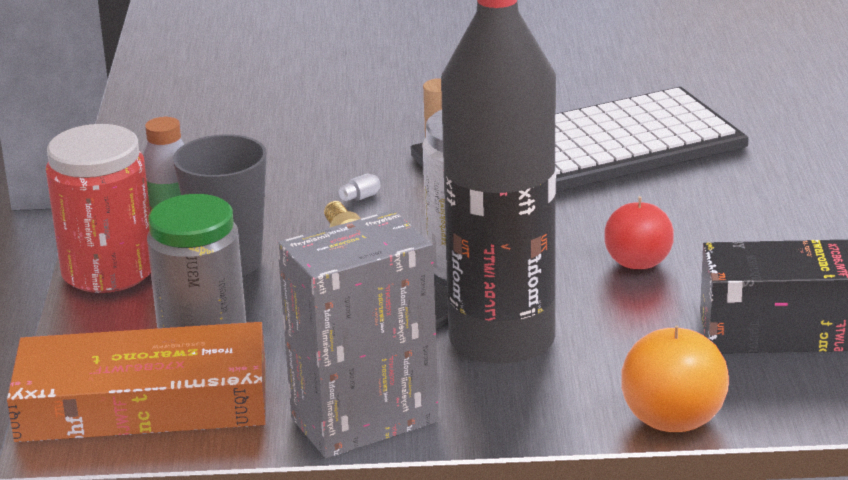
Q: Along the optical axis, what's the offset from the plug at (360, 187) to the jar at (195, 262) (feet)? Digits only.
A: -0.8
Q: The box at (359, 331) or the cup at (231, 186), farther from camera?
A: cup
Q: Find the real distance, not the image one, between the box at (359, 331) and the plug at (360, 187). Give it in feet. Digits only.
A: 1.3
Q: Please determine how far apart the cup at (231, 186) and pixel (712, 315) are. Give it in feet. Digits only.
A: 1.4
